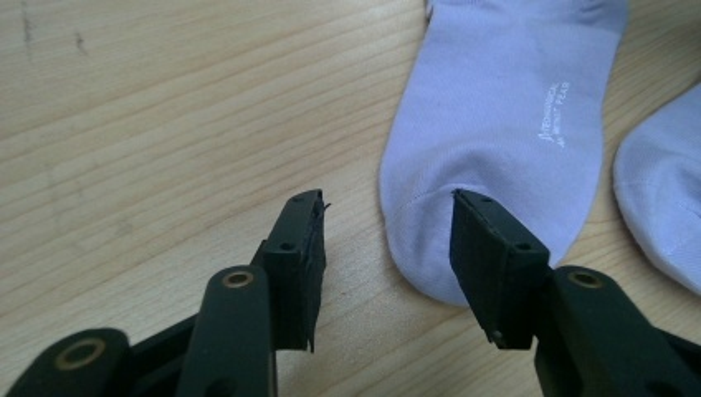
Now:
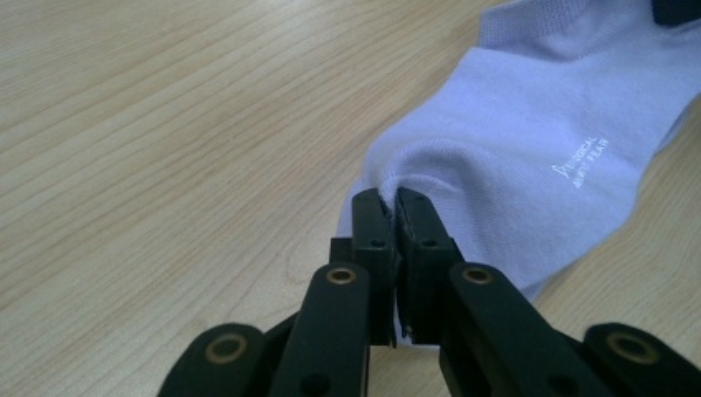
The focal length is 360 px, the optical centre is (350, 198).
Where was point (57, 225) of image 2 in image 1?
[332, 126]
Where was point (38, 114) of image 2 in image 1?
[309, 30]
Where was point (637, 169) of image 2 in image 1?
moved
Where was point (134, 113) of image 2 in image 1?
[395, 41]
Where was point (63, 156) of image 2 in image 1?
[333, 68]
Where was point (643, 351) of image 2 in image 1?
on the gripper
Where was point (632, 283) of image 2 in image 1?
out of view
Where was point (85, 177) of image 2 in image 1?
[355, 89]
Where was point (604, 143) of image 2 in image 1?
moved
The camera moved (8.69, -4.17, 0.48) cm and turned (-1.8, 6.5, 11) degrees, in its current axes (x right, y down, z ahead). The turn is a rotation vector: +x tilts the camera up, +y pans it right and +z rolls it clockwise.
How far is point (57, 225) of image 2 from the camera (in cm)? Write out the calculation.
Match in image 1: (332, 126)
Lens distortion: small
Corrected for the turn = (332, 126) rotated by (1.8, -6.5, -11) degrees = (276, 122)
Parallax in x = 276 - 57 = 219 px
Pixels from centre = 276 - 350 = -74 px
Depth = (focal length · move right - pixels from centre · move ahead) / parallax = (360 · 8.69 - (-74) · 0.48) / 219 = (3128.4 - (-35.52)) / 219 = 3163.92 / 219 = 14.4 cm
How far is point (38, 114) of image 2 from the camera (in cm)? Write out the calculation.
Match in image 1: (309, 30)
Lens distortion: small
Corrected for the turn = (309, 30) rotated by (1.8, -6.5, -11) degrees = (232, 27)
Parallax in x = 232 - 38 = 194 px
Pixels from centre = 232 - 350 = -118 px
Depth = (focal length · move right - pixels from centre · move ahead) / parallax = (360 · 8.69 - (-118) · 0.48) / 194 = (3128.4 - (-56.64)) / 194 = 3185.04 / 194 = 16.4 cm
